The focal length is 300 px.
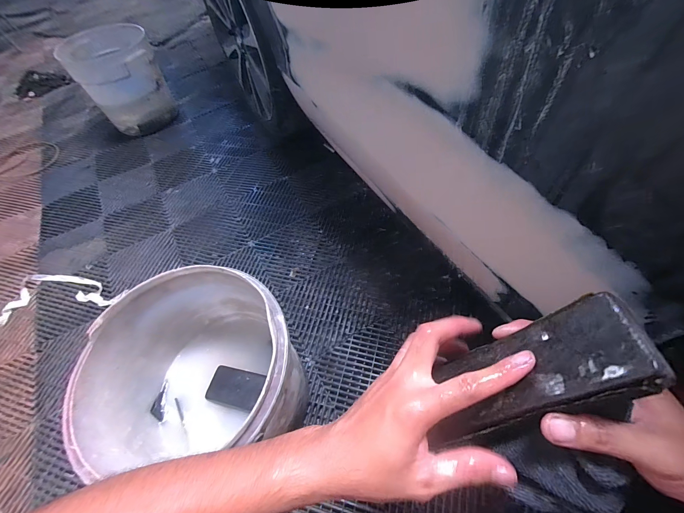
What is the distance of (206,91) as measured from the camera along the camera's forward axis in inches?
51.92

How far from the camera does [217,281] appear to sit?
51.7 cm

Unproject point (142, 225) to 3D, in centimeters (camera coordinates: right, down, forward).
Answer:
(-63.7, -9.8, 95.8)

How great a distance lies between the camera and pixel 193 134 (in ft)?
3.839

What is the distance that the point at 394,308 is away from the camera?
0.759m

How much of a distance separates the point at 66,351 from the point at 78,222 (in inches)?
17.11

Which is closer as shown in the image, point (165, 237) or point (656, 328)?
point (656, 328)

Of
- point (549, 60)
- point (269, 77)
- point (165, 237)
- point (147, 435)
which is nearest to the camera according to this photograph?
point (549, 60)

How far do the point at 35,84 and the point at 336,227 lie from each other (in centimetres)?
151.1

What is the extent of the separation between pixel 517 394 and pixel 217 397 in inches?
19.26

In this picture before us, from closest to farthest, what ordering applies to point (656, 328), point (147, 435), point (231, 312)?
point (656, 328), point (147, 435), point (231, 312)

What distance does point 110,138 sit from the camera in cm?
119.4

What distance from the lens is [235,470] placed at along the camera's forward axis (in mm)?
229

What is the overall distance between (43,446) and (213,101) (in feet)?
4.053

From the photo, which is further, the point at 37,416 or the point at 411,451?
the point at 37,416

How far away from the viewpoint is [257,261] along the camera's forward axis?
86.6cm

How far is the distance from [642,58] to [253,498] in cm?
38.2

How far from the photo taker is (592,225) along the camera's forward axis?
264 mm

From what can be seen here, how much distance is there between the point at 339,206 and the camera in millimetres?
941

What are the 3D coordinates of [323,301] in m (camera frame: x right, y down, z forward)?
(-0.048, 0.117, 0.781)

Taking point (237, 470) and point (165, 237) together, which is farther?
point (165, 237)

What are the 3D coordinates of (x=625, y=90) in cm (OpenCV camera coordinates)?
(18.3, -10.7, 19.4)

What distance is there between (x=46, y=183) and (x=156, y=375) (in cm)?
98.9
